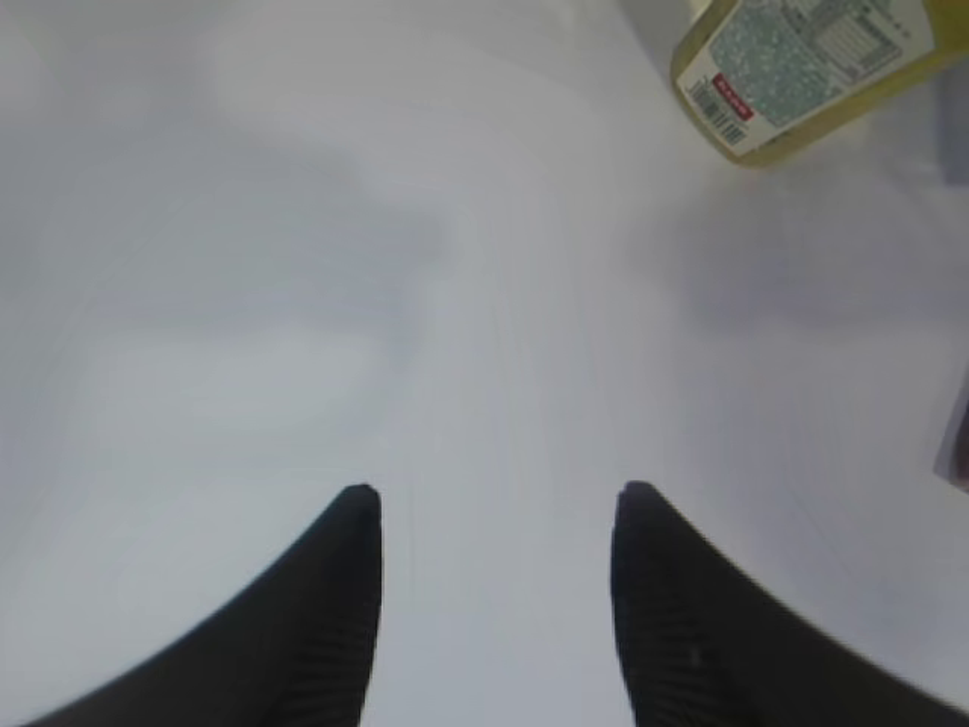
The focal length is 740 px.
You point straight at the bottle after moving 7.9 cm right and 6.6 cm up.
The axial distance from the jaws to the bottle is 12.7 cm.
